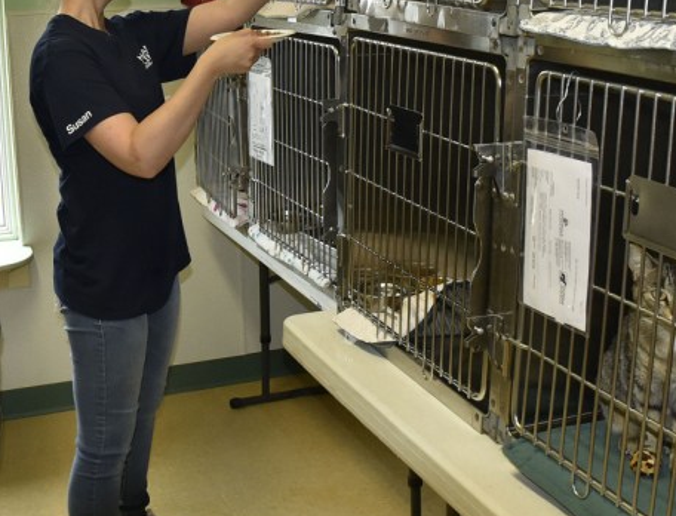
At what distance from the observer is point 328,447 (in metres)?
2.98

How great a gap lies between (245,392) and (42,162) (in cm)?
101

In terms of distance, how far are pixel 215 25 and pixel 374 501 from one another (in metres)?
1.31

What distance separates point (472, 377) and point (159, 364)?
2.83 feet

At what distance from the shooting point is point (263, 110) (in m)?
2.30

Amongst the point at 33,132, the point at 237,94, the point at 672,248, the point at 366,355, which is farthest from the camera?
the point at 33,132

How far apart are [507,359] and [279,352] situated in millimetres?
2138

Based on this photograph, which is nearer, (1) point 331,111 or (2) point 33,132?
(1) point 331,111

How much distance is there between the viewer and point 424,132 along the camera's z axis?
1.62 m

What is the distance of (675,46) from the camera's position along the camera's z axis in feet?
3.39

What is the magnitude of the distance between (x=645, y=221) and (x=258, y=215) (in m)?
1.46

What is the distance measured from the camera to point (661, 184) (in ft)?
3.65

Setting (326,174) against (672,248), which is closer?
(672,248)

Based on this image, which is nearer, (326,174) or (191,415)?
(326,174)

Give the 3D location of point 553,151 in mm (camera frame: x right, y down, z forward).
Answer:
(272, -134, 1275)

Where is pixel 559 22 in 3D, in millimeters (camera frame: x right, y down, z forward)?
(269, -286, 1222)

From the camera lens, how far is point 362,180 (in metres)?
1.89

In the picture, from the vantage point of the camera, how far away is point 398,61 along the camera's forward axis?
1.75m

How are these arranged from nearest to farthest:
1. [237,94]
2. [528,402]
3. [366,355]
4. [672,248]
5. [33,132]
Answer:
[672,248]
[528,402]
[366,355]
[237,94]
[33,132]

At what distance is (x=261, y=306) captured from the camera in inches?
126

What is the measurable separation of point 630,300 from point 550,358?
177 millimetres

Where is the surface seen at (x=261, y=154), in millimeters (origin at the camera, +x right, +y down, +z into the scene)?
(-179, -241, 2355)

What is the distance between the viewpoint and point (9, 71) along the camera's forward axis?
2948 mm
